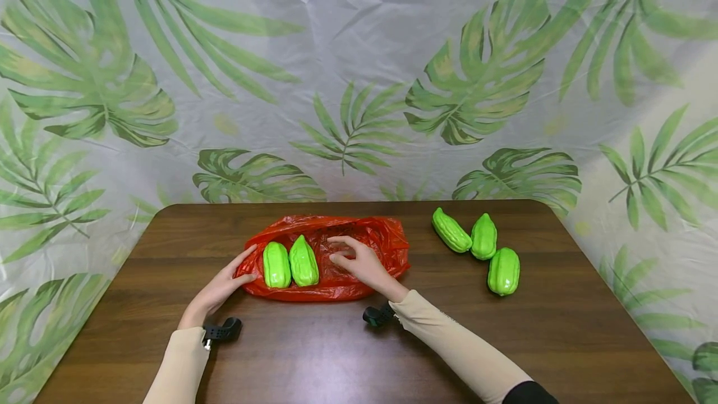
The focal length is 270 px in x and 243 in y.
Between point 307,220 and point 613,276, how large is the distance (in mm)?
662

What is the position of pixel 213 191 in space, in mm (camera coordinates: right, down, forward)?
(-339, -34, 655)

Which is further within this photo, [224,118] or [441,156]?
[441,156]

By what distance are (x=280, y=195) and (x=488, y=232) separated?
48.8 cm

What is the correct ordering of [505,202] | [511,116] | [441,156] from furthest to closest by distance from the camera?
[505,202] → [441,156] → [511,116]

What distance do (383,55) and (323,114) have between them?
0.472 ft

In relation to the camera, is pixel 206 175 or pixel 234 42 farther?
pixel 206 175

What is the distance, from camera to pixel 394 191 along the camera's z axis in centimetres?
67.5

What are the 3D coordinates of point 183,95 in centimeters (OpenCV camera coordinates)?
(-28.8, -20.4, 46.0)

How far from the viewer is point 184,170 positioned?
0.600 metres

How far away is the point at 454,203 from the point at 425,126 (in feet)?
1.019

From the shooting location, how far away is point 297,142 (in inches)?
21.10

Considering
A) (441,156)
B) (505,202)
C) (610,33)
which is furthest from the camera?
(505,202)

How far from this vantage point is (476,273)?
1.838 ft

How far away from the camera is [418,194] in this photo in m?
0.683

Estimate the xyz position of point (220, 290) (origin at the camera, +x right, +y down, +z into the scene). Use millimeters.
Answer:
(-224, 162, 456)

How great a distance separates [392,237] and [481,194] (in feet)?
1.037

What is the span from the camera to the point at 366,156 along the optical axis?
0.573m

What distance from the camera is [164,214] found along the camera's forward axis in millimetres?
661

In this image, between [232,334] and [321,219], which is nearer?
[232,334]

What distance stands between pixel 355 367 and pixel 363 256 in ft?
0.642

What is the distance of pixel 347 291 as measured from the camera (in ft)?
1.658

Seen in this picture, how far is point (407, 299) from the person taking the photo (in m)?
0.407
